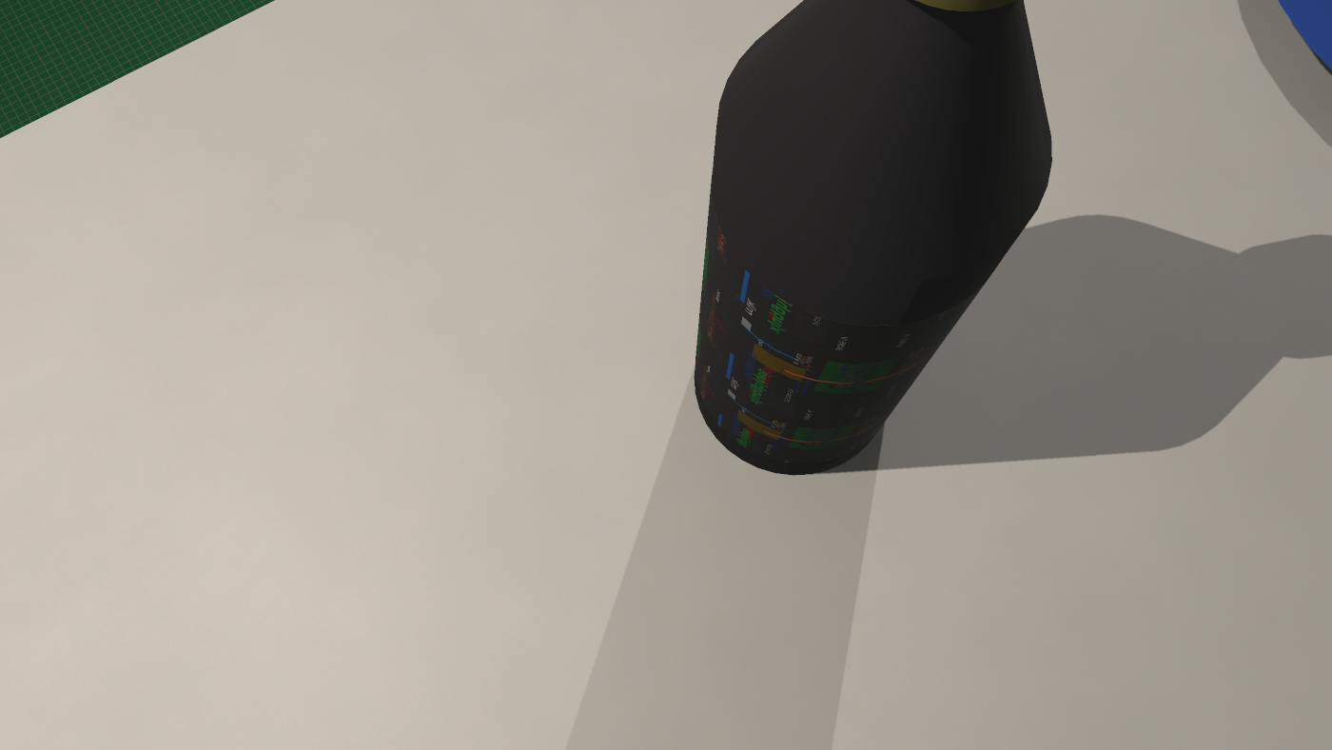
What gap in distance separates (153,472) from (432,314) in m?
0.107

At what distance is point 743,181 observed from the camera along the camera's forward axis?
7.24 inches

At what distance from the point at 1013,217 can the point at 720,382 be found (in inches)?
4.45

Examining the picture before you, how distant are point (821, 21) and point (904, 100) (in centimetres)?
2.1

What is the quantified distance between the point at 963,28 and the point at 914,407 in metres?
0.196

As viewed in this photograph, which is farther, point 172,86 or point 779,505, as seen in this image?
point 172,86

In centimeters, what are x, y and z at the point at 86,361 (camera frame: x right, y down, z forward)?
(-20.7, -0.5, 33.1)

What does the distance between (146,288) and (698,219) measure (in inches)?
8.09

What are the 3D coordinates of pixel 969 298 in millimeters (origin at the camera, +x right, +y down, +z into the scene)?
(67, -17, 205)

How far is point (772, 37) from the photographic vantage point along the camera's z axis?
0.596ft

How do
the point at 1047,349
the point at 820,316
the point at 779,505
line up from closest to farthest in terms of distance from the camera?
1. the point at 820,316
2. the point at 779,505
3. the point at 1047,349

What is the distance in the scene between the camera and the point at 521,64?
0.378 meters

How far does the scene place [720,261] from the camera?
21.8cm

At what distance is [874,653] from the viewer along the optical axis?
11.67 inches

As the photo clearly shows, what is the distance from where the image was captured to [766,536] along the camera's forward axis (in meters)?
0.310

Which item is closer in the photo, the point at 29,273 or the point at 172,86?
the point at 29,273

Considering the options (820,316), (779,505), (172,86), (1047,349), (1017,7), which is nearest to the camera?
(1017,7)

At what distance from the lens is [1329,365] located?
33.2 cm

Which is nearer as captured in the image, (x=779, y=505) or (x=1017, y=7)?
(x=1017, y=7)

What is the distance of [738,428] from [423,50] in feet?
0.694

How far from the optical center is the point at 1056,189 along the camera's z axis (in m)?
0.358

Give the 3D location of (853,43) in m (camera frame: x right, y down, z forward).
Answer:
(0.031, -0.055, 0.155)

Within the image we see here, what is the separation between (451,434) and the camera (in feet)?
1.056
